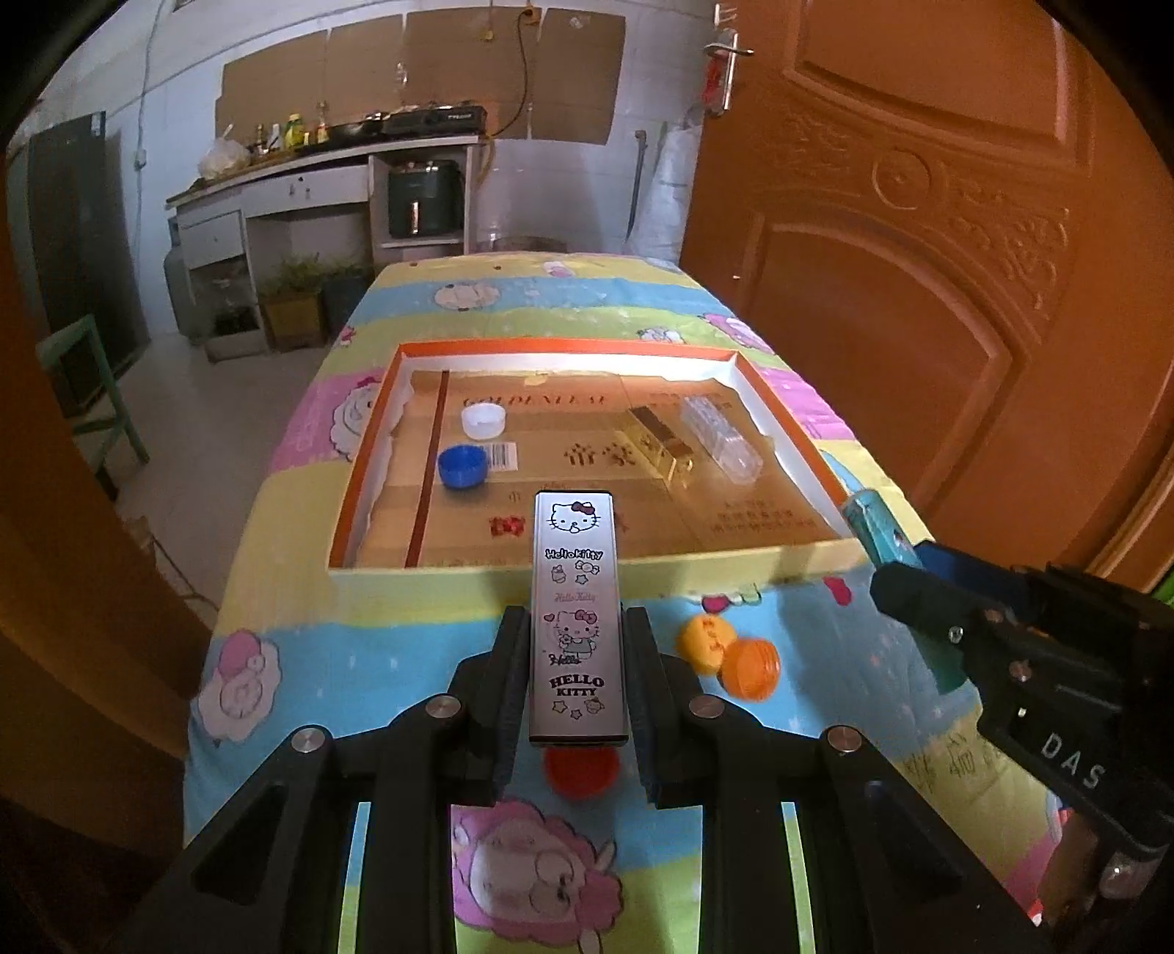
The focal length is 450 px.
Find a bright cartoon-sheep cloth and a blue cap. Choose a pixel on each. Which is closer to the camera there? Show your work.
Bright cartoon-sheep cloth: at (605, 872), depth ≈ 13.6 cm
Blue cap: at (462, 465), depth ≈ 26.6 cm
Depths: 13.6 < 26.6
Answer: bright cartoon-sheep cloth
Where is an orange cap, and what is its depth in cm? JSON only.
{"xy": [752, 667], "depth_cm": 19.1}
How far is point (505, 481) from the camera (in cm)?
27.7
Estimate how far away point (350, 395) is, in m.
0.34
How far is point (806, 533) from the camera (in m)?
0.26
